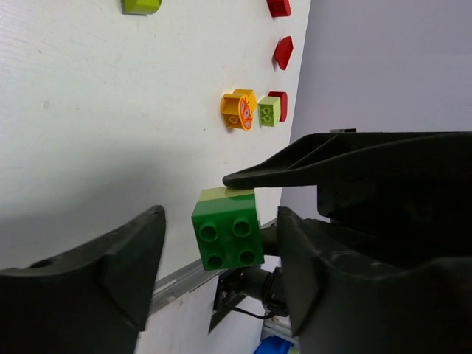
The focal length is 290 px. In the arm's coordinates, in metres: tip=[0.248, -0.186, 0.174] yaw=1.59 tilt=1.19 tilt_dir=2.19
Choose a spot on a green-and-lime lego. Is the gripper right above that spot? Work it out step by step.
Green-and-lime lego: at (225, 223)
Spot straight below the gripper: (220, 212)
Gap right in the image: about -0.009 m
Gap up in the image: about 0.000 m
Image right, in the arm's axes = (cos(yaw), sin(yaw)) = (cos(1.59), sin(1.59)) = (-0.019, 1.000)
Image up, in the arm's axes = (-sin(yaw), cos(yaw)) = (-1.000, -0.019)
Move = gap right * image right + gap up * image up = -0.009 * (-0.019, 1.000) + 0.000 * (-1.000, -0.019) = (0.000, -0.009) m
Target = tip + move = (0.248, -0.186) + (0.000, -0.009) = (0.248, -0.195) m
Length of the move = sqrt(0.000^2 + (-0.009)^2) = 0.009 m
Lined up (within 0.02 m)? 0.009 < 0.02, so yes
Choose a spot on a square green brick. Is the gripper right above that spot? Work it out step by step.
Square green brick: at (269, 105)
Spot straight below the gripper: (220, 212)
Gap right in the image: about 0.423 m
Gap up in the image: about 0.019 m
Image right, in the arm's axes = (cos(yaw), sin(yaw)) = (cos(1.59), sin(1.59)) = (-0.019, 1.000)
Image up, in the arm's axes = (-sin(yaw), cos(yaw)) = (-1.000, -0.019)
Move = gap right * image right + gap up * image up = 0.423 * (-0.019, 1.000) + 0.019 * (-1.000, -0.019) = (-0.027, 0.423) m
Target = tip + move = (0.248, -0.186) + (-0.027, 0.423) = (0.221, 0.237) m
Length of the move = sqrt((-0.027)^2 + 0.423^2) = 0.424 m
Lined up (within 0.02 m)? 0.424 >= 0.02, so no
